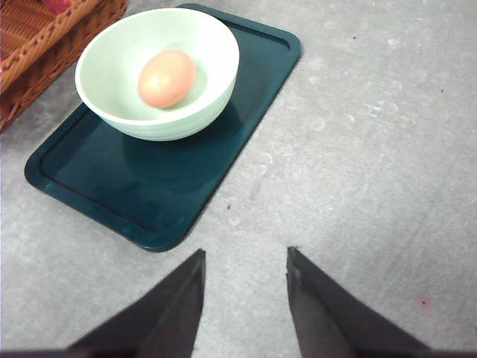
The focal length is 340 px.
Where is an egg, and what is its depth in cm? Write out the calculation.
Pixel: (168, 74)
Opposite edges: (144, 101), (189, 56)
Apparent size = √((189 − 144)² + (101 − 56)²) = 64 px
True size ≈ 5.7 cm
Depth = focal length × true size / apparent size = 340 × 5.7 / 64 = 30.3 cm
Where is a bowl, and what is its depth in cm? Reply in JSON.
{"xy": [112, 61], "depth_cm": 29.8}
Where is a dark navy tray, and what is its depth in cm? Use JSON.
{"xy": [146, 189], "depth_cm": 28.4}
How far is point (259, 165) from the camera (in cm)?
29.7
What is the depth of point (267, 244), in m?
0.262
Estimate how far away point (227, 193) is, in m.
0.285
